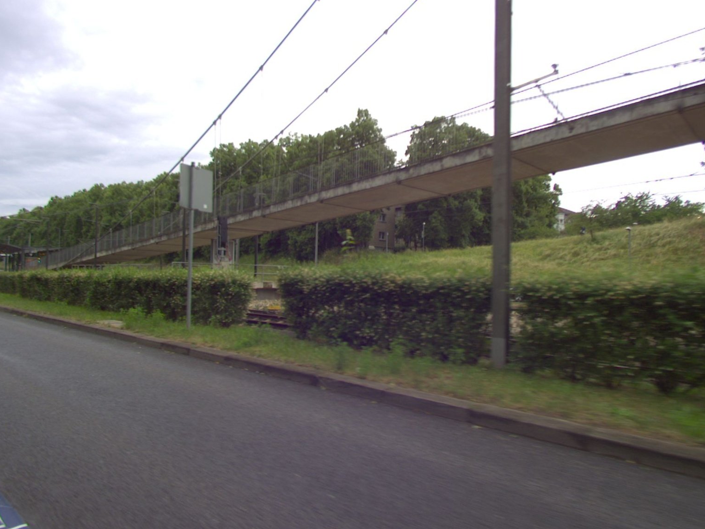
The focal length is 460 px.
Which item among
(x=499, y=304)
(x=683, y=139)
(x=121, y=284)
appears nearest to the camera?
(x=499, y=304)

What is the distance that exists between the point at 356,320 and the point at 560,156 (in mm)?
8509

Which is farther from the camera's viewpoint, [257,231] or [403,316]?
[257,231]

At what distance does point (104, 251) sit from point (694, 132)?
117ft

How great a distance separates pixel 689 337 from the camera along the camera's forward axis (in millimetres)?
5351

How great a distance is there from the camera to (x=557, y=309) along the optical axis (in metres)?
5.91

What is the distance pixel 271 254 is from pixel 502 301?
5327 cm

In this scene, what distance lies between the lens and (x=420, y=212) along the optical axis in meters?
57.7

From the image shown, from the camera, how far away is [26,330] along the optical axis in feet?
34.7

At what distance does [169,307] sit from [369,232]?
35583 millimetres

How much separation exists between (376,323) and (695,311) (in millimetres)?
4370

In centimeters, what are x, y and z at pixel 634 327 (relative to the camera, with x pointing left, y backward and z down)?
(-334, -551, 73)

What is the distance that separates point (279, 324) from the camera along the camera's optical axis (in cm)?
1255

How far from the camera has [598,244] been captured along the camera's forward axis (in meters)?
40.9

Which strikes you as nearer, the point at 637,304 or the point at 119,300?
the point at 637,304

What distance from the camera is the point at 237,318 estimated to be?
10.8 meters

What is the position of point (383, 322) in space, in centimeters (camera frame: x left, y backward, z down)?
(-53, -783, 95)

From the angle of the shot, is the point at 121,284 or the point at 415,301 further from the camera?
the point at 121,284

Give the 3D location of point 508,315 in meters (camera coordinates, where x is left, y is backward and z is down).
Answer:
(-2.15, -6.41, 0.68)

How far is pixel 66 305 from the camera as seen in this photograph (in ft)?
48.9

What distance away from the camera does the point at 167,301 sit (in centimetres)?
1234

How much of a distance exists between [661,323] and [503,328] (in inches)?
70.6

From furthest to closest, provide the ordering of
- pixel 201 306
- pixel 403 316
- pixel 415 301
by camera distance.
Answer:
pixel 201 306 > pixel 403 316 > pixel 415 301
